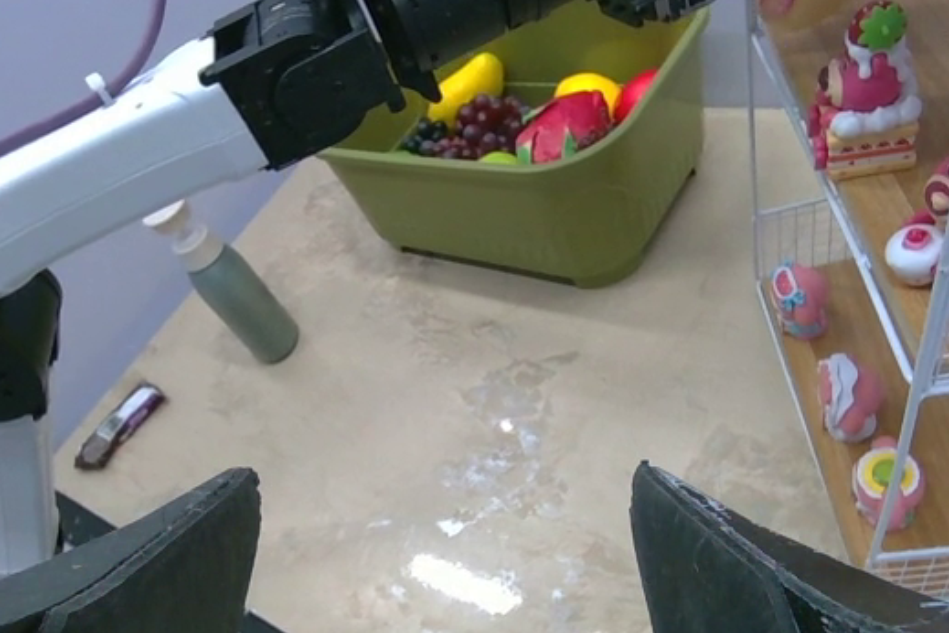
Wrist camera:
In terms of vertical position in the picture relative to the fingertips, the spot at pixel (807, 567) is further down.
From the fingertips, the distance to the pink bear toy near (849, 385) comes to 421 mm.
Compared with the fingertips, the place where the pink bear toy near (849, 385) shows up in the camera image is higher.
